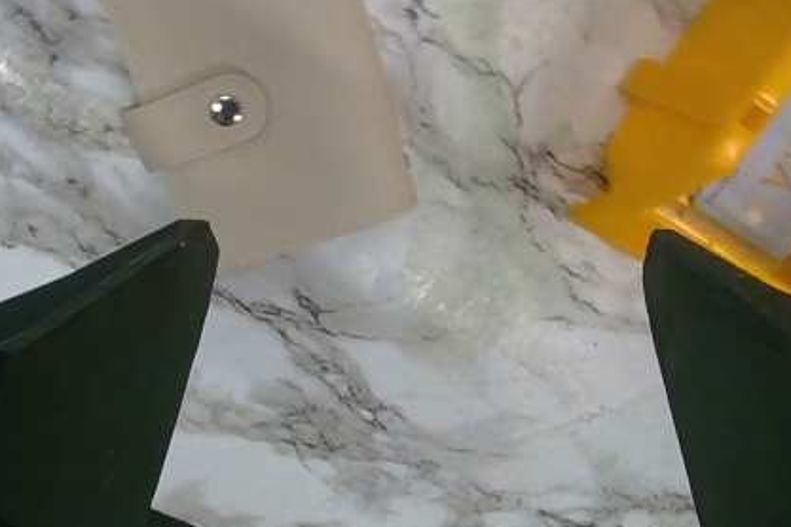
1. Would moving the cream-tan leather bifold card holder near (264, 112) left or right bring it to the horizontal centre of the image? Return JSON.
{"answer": "right"}
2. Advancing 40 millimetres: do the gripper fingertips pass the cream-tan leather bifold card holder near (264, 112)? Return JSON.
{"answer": false}
